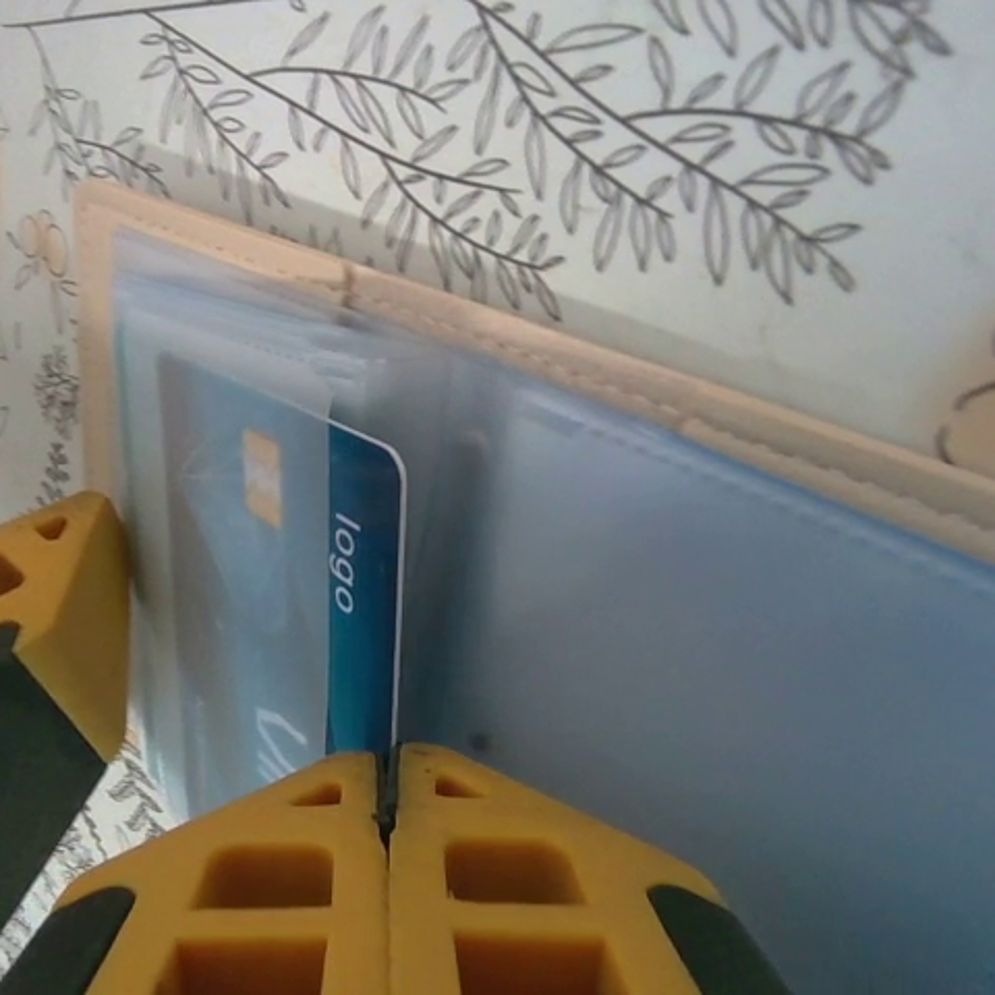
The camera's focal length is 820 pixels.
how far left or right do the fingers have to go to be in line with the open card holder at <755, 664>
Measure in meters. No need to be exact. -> Compared with the fingertips, the open card holder at <755, 664> sits off to the side by 0.03 m right.
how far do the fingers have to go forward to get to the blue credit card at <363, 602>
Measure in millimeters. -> Along where the gripper points, the separation between its tips and the blue credit card at <363, 602> is 11 mm.
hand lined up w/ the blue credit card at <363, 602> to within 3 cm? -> yes
